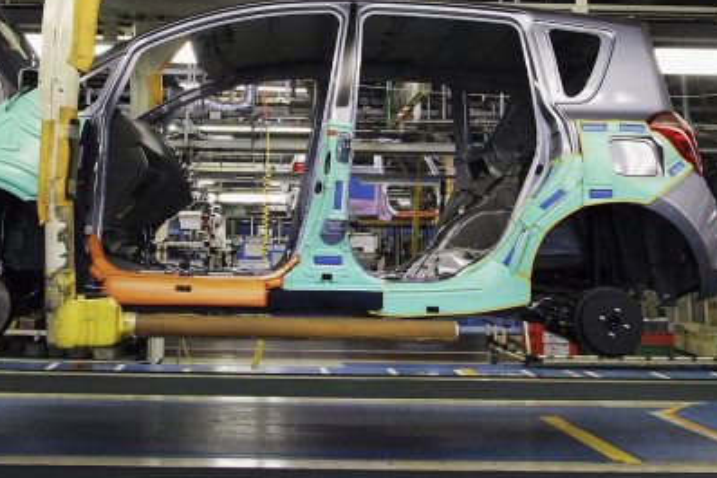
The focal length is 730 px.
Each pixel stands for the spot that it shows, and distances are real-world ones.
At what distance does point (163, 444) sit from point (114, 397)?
105 centimetres

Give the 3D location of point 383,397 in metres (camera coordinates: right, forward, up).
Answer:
(0.12, 4.56, -0.91)

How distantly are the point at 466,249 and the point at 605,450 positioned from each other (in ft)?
3.75

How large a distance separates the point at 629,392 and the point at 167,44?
3607mm

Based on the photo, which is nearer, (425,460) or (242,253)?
(425,460)

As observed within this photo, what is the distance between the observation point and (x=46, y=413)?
3.66 metres

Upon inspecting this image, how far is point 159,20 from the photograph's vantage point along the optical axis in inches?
174

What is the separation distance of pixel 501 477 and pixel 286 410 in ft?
4.72

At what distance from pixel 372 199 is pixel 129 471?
8.30 m

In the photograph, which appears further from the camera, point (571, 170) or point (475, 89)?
point (475, 89)

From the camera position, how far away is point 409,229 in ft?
56.6

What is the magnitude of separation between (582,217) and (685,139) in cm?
59

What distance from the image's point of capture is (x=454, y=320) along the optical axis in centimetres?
329

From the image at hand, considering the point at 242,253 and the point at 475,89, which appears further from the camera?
the point at 242,253

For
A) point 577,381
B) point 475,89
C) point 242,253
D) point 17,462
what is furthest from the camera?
point 242,253

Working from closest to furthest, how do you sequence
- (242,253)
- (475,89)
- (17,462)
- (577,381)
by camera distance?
(17,462)
(475,89)
(577,381)
(242,253)

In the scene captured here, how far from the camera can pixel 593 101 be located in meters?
3.44

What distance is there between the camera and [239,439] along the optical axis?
338 cm

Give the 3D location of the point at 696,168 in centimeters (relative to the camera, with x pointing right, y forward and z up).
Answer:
(150, 350, 34)

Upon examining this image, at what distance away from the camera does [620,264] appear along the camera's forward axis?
3.78 m

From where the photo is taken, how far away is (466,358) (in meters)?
9.76

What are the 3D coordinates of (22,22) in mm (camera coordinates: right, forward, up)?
(-2413, 4848, 1548)

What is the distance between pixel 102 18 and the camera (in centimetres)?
435
